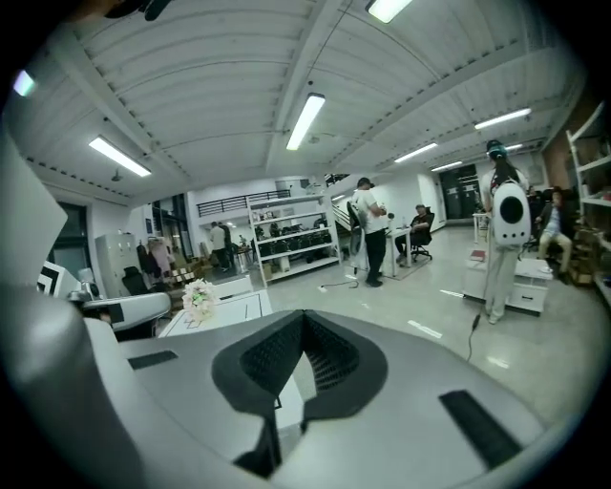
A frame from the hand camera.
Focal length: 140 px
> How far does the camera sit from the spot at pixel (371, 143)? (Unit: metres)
2.94
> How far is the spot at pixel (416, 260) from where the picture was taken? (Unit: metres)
2.70
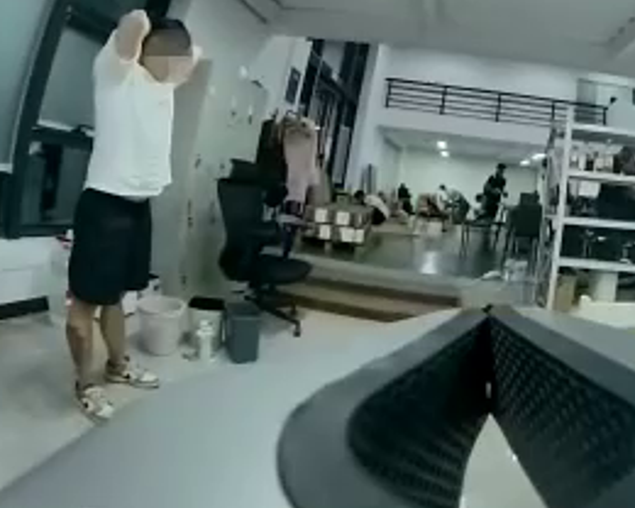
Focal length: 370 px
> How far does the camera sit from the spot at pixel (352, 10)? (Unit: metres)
3.35
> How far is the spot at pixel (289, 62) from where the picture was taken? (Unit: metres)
4.41
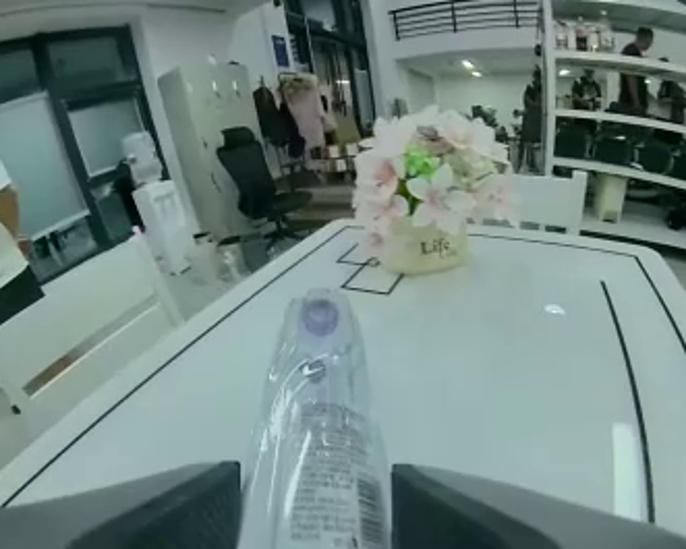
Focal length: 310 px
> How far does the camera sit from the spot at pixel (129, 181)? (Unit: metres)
2.80
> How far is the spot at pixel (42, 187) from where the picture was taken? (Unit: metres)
2.06
